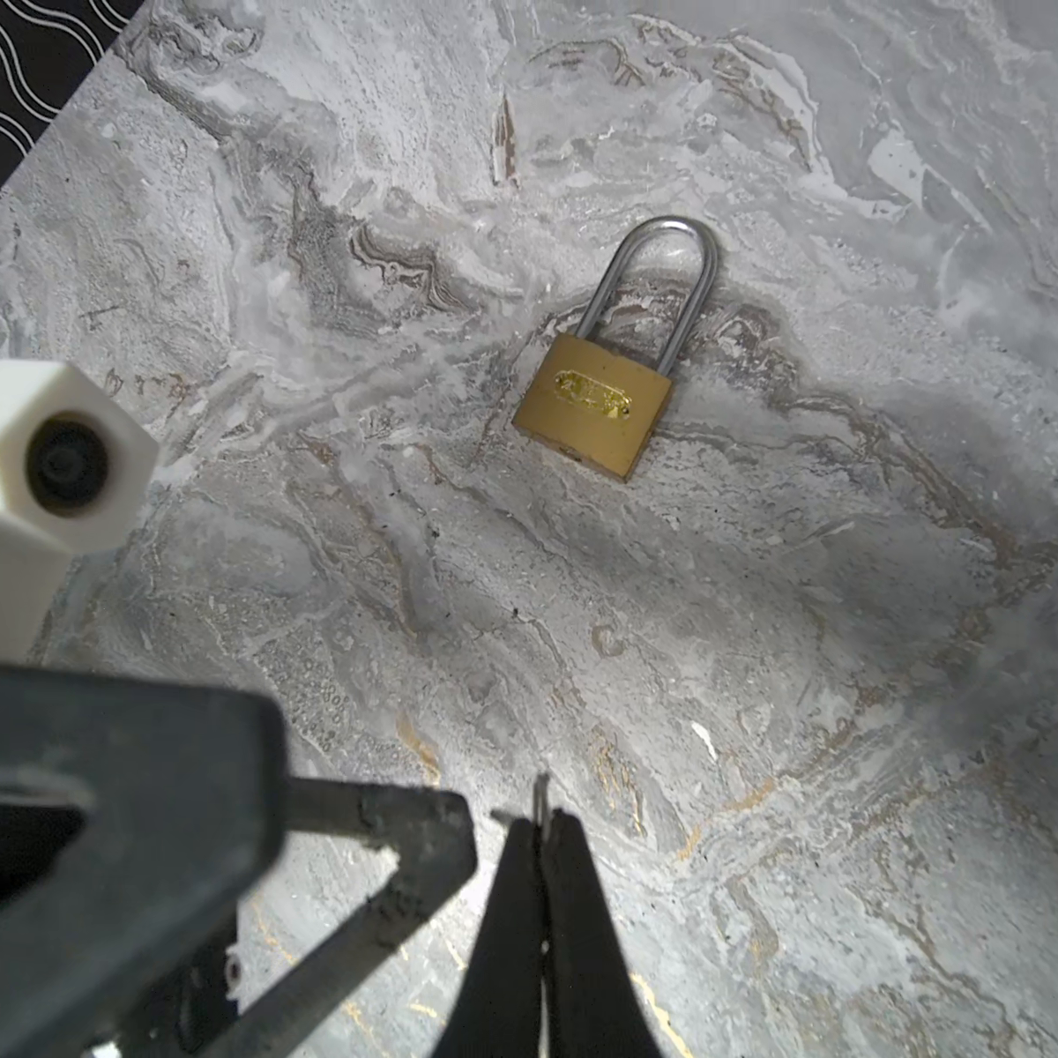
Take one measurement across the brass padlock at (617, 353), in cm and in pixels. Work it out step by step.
Actual span ≈ 11.8 cm
Endpoints: (567, 455), (686, 218)
Span in pixels = √((686 − 567)² + (455 − 218)²) = 265 px
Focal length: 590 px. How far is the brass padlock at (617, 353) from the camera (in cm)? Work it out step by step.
Depth = focal length × actual span ÷ span in pixels = 590 × 11.8 ÷ 265 = 26.3 cm
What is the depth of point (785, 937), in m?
0.210
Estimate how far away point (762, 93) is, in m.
0.283
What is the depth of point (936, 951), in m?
0.201
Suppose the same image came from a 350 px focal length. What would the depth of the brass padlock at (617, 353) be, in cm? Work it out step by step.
Depth = focal length × actual span ÷ span in pixels = 350 × 11.8 ÷ 265 = 15.6 cm
